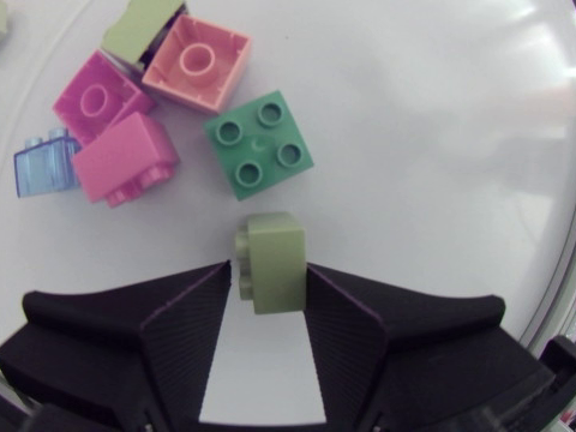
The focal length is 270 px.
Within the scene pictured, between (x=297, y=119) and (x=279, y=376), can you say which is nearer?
(x=297, y=119)

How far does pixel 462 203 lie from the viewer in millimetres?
137

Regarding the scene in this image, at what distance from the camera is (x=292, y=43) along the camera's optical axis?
0.349ft

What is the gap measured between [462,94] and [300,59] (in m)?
0.10

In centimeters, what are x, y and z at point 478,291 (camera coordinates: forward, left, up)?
(15.4, -13.6, -5.5)

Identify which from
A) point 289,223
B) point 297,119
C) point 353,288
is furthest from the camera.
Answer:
point 297,119

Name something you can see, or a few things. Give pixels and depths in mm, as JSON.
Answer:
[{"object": "loose bricks", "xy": [131, 156], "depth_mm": 77}, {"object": "olive brick", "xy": [274, 245], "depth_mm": 86}]

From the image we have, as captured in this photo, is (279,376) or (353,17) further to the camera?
(279,376)

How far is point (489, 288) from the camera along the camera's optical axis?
0.16 meters

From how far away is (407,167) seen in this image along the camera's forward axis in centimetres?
12.6

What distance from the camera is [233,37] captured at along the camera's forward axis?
83mm

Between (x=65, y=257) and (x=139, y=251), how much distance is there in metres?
0.05

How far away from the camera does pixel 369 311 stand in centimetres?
5.2

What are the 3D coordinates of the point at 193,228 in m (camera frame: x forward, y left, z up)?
(0.115, 0.041, -0.006)

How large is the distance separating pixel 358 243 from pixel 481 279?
0.360 ft

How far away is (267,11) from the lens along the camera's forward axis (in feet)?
0.33

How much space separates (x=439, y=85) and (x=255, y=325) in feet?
0.53

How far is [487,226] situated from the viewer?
0.14 m
